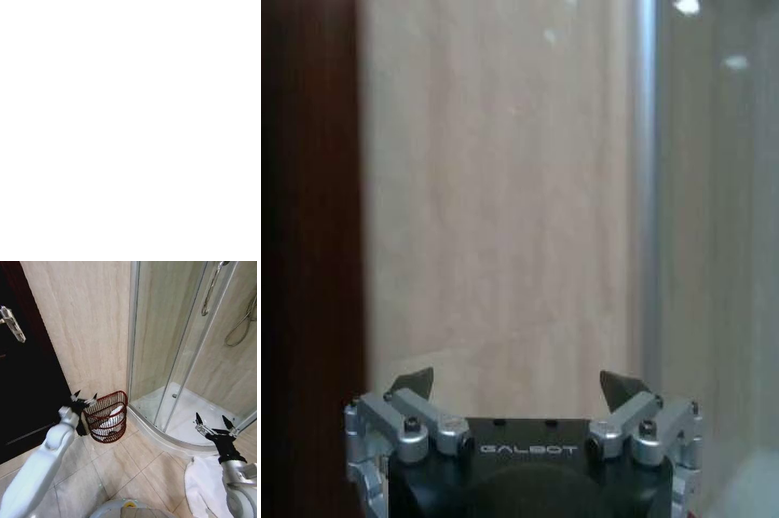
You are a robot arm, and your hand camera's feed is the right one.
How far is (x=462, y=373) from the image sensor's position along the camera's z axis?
421 millimetres

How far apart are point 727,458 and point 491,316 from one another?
0.450 meters

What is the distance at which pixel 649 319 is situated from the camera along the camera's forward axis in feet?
2.181

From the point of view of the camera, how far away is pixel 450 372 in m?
0.410

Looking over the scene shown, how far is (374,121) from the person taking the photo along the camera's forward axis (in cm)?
34.7

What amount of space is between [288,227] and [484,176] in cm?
22.3

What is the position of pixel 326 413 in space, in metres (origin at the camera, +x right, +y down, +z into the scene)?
(-0.174, 0.103, 0.302)

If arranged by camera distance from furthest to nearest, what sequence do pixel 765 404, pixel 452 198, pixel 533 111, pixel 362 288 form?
pixel 765 404 → pixel 533 111 → pixel 452 198 → pixel 362 288

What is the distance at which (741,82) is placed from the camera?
582 millimetres

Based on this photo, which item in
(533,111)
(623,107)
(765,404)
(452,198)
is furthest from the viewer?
(623,107)

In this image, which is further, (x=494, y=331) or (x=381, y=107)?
(x=494, y=331)

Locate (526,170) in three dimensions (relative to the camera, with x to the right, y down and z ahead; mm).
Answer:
(9, -94, 492)

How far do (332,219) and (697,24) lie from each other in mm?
645

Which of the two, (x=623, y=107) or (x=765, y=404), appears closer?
(x=765, y=404)

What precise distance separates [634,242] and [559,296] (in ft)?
0.716

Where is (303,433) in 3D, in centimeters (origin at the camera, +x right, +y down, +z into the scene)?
(-19.3, 11.7, 29.9)

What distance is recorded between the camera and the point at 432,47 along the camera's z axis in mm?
391

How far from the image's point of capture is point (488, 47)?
0.444m

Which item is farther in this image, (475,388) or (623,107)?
(623,107)

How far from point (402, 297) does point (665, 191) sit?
51.2 centimetres

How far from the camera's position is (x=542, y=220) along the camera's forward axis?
516 millimetres

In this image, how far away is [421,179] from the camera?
38.2cm

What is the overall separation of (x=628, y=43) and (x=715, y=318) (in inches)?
15.94
